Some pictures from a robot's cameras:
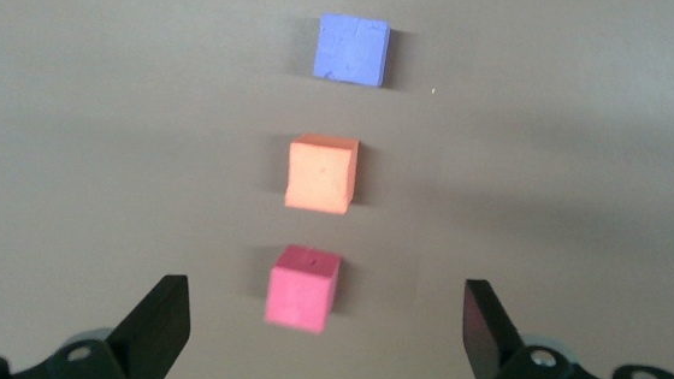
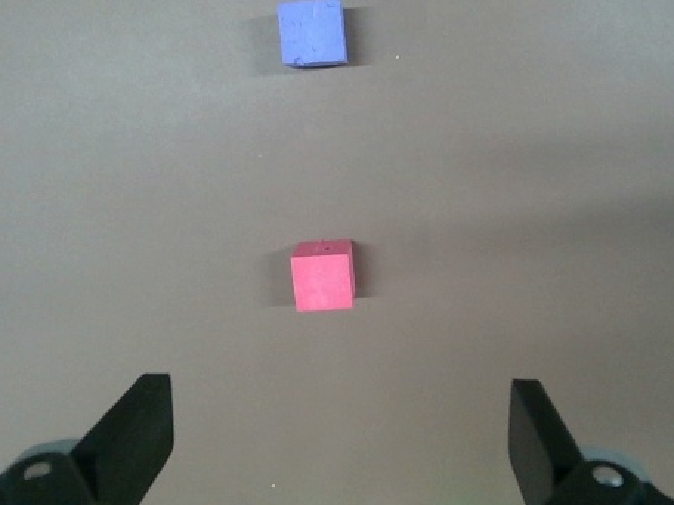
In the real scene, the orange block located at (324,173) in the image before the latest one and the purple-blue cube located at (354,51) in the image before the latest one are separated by 12 cm, point to point.
